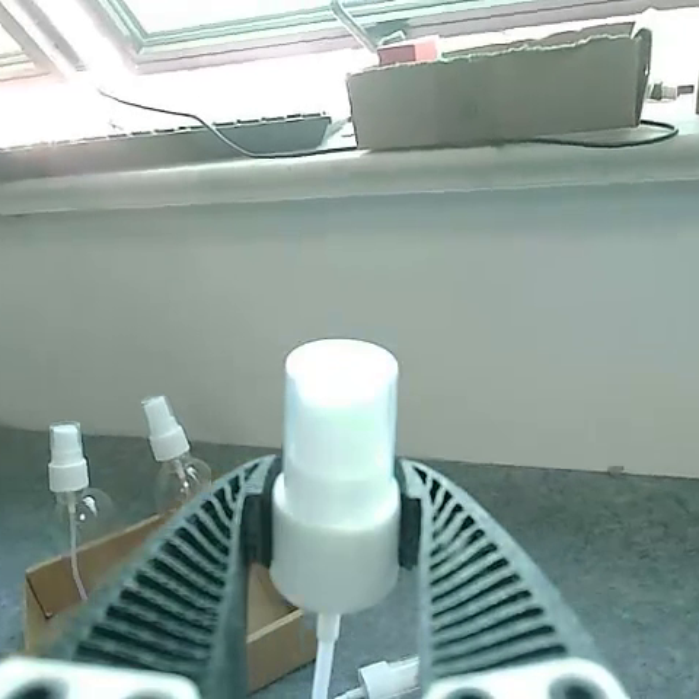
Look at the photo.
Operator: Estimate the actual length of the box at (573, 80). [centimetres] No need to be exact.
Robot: 18 cm
